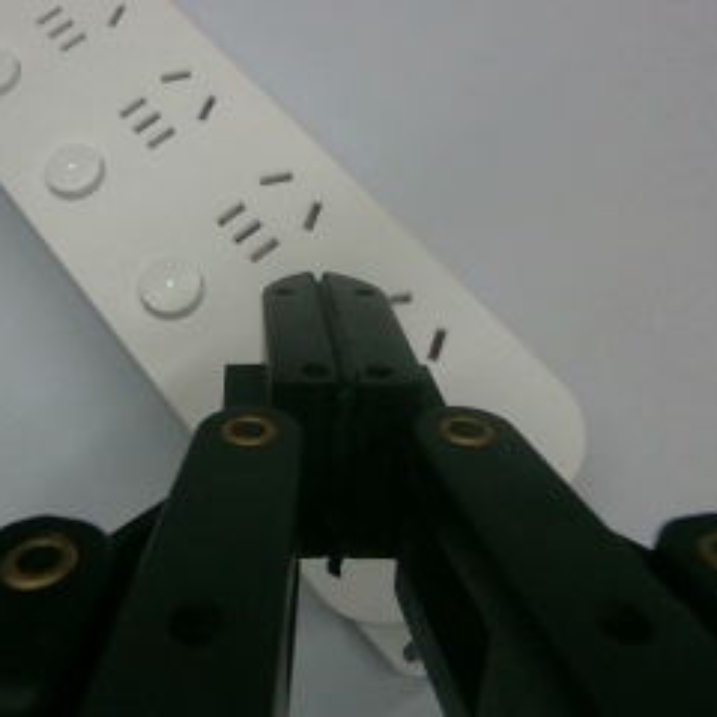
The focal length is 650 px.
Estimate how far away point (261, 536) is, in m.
0.062
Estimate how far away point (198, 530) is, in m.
0.062
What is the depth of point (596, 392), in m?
0.166
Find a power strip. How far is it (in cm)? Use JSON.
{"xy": [186, 201], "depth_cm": 15.7}
